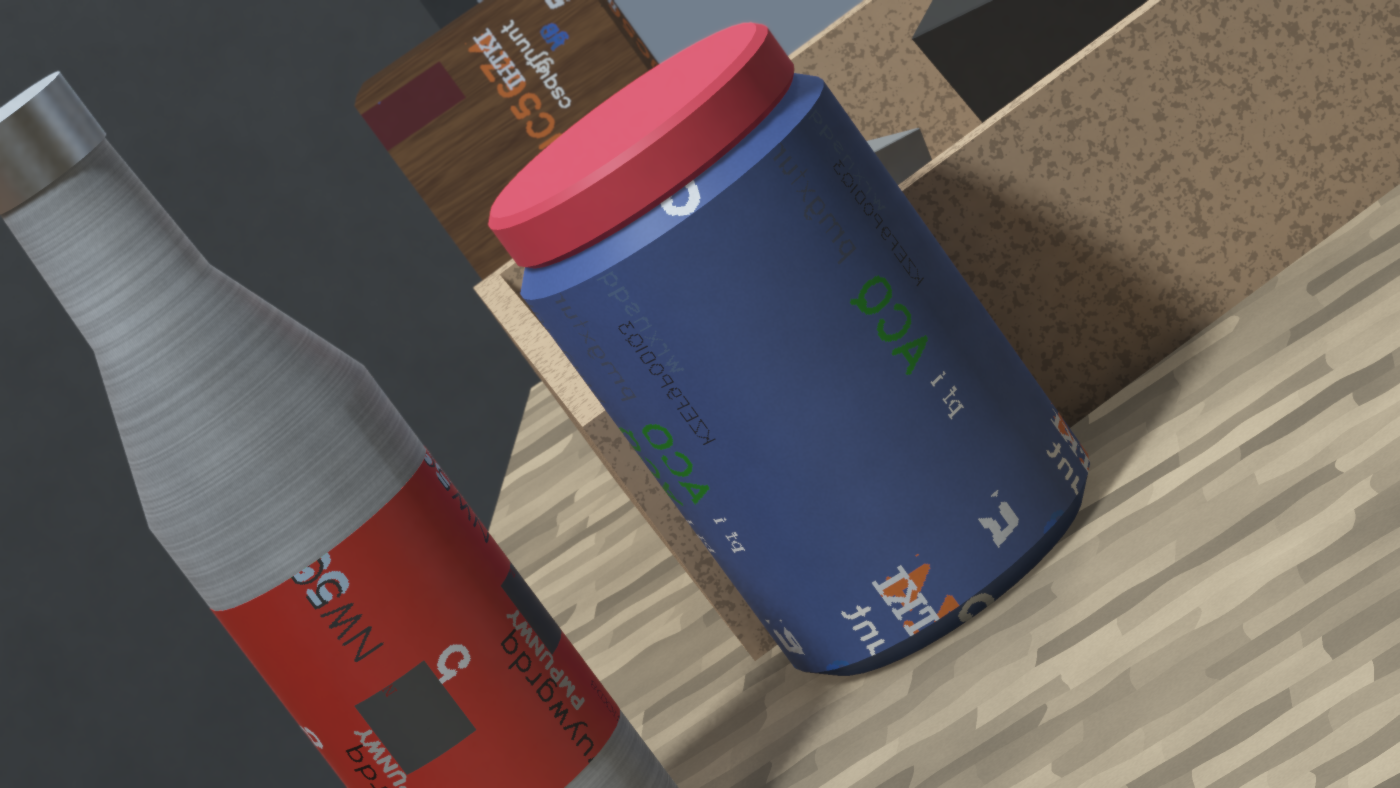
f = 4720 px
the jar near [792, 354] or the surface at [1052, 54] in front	jar near [792, 354]
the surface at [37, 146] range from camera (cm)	102.2
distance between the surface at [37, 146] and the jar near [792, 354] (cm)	18.3
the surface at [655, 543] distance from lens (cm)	135.2
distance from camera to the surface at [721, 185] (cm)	108.0
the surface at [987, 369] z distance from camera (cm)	111.1
